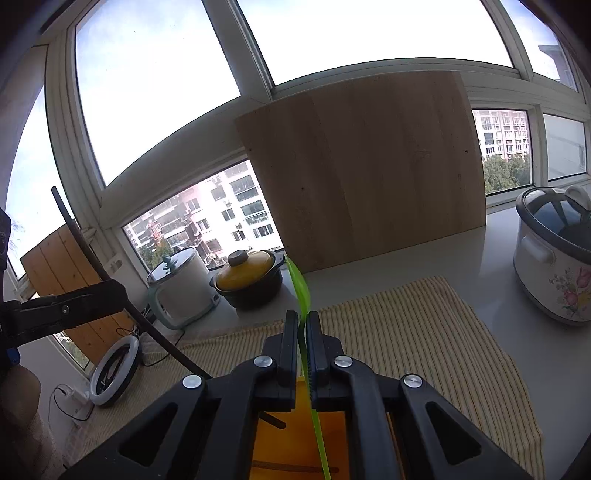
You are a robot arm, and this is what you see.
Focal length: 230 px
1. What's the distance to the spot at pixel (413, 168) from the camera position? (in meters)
0.432 meters
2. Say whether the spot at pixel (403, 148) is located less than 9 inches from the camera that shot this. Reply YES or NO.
NO
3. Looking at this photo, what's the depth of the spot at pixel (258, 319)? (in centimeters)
47.6 centimeters
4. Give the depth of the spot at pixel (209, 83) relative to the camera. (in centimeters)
41.5 centimeters
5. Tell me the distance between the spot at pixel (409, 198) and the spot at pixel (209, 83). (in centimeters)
56.6 centimeters
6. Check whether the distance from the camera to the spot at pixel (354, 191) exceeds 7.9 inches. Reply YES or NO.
YES
